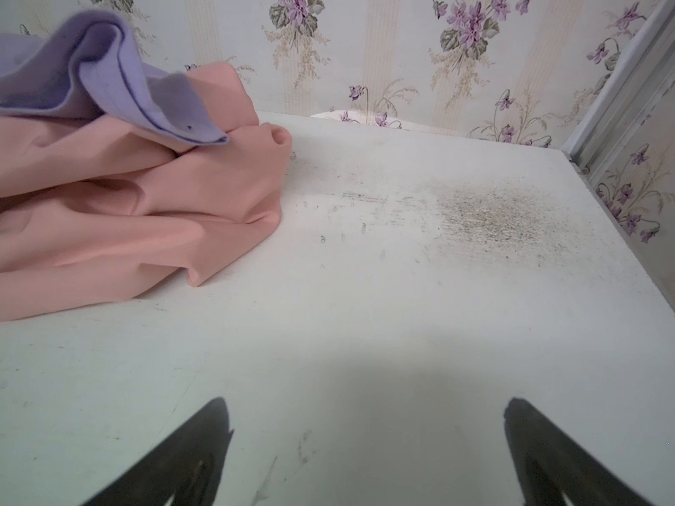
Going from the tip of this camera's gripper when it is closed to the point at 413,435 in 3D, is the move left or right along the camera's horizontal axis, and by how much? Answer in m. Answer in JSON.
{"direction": "right", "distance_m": 0.035}

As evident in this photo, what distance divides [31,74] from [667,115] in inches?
21.69

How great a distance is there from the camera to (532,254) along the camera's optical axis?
0.24m

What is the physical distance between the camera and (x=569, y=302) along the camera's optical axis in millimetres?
211

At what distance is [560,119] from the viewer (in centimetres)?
37.9

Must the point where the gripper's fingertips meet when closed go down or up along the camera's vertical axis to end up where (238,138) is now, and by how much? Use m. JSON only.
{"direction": "up", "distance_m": 0.120}

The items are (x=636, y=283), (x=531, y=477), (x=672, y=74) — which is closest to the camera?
(x=531, y=477)

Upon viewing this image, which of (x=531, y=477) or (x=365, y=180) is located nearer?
(x=531, y=477)

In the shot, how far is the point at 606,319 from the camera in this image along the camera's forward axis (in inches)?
7.95

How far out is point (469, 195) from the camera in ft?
0.97

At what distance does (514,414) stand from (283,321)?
150 mm

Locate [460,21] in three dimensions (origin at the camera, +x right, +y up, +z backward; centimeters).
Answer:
(15.2, 26.7, -33.4)

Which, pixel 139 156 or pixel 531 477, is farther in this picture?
pixel 139 156

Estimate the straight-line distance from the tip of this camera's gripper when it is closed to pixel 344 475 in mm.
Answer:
79

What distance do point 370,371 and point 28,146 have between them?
0.686 ft

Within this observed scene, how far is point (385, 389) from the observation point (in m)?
0.17

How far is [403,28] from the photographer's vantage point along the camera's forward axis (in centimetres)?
35.0

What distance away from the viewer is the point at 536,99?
1.210 feet

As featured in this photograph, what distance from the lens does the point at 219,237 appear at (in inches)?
8.39

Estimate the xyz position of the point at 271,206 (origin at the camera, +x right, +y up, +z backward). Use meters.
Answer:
(-0.057, 0.038, -0.258)

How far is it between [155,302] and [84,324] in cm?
4.0

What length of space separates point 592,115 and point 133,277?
0.55 metres

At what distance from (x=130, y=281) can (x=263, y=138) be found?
0.398ft

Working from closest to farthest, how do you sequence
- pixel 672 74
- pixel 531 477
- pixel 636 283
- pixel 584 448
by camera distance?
pixel 531 477
pixel 584 448
pixel 636 283
pixel 672 74

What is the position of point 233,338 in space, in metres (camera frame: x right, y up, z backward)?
(-0.067, -0.052, -0.194)

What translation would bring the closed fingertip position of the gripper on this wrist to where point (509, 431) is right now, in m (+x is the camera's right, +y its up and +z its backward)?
(0.047, -0.004, 0.007)
